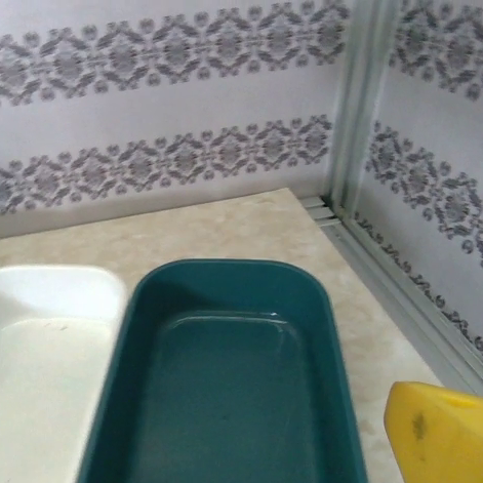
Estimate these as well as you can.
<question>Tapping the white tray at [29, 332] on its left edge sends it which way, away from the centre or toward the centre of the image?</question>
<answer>toward the centre</answer>
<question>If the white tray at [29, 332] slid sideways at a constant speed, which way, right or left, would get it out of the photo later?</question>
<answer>right</answer>
